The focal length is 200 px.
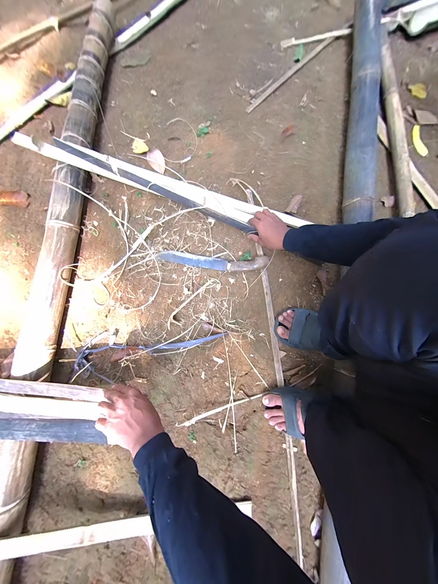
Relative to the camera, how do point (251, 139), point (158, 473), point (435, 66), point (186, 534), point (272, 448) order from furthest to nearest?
point (435, 66), point (251, 139), point (272, 448), point (158, 473), point (186, 534)

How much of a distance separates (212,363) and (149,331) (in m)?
0.21

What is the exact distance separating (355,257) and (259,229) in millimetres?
241

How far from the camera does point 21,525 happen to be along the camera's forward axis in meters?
0.47

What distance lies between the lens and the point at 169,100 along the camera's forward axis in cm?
78.8

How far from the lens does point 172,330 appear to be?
59.7cm

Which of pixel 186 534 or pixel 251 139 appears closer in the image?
pixel 186 534

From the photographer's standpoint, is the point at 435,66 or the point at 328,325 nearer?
the point at 328,325

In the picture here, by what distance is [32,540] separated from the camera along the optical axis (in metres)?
0.43

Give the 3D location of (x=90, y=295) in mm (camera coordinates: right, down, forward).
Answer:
(-403, 10, 611)

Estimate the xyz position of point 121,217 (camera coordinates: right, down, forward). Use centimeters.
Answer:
(-32.9, -25.2, 65.8)

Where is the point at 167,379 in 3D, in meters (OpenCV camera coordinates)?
(-0.151, 0.254, 0.571)

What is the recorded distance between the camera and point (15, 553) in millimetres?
420

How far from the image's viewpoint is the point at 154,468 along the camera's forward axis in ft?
0.91

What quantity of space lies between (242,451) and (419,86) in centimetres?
163.8

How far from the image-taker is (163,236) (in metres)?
0.66

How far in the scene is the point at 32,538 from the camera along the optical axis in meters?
0.43

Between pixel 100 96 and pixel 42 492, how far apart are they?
4.129ft

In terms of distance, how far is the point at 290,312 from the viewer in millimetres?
593

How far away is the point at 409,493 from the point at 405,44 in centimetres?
177.3

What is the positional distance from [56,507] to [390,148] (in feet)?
5.30

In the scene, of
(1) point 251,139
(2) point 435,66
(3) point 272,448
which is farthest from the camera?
(2) point 435,66
